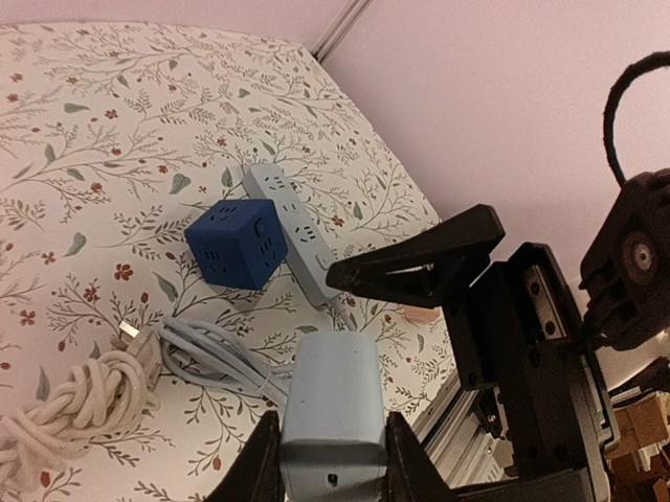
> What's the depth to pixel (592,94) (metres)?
0.462m
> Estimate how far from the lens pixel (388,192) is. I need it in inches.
23.2in
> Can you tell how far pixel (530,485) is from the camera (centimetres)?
8.4cm
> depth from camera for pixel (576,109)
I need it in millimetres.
489mm
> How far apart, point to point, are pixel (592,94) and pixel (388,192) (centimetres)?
41.0cm
